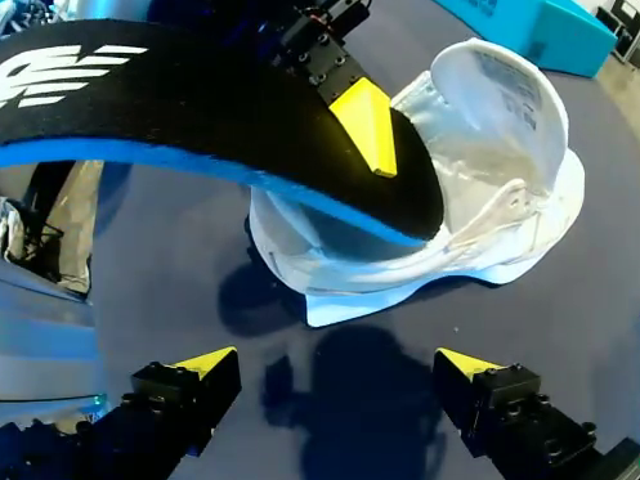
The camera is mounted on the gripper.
Q1. Camera-to-spot at (437,312) range?
A1. The estimated depth of the spot at (437,312) from the camera is 18.9cm.

Q2. How much extra distance from the camera does the spot at (157,170) have compared with the spot at (251,279)?
A2. Along the optical axis, the spot at (157,170) is offset behind the spot at (251,279) by 5.7cm.

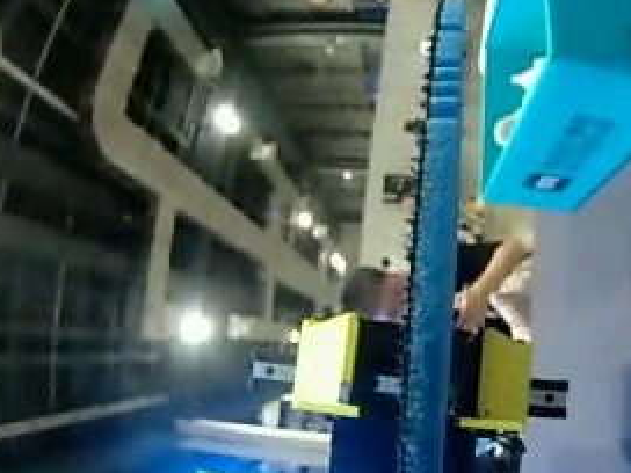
Q3. Camera-to-spot at (321,68) range?
A3. The estimated depth of the spot at (321,68) from the camera is 790.0cm.

Q4. How much extra distance from the camera does the spot at (189,420) have compared with the spot at (70,235)?
A4. Along the optical axis, the spot at (189,420) is offset behind the spot at (70,235) by 147.7cm.

